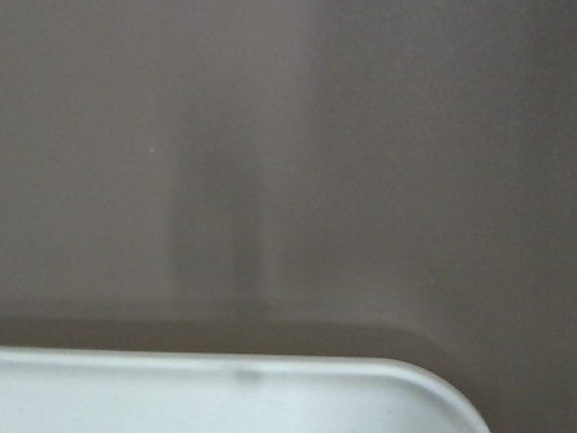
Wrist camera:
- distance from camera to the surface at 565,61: 153 millimeters
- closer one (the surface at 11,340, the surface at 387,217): The surface at 387,217
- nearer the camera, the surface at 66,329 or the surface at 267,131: The surface at 267,131
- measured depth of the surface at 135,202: 199 millimeters
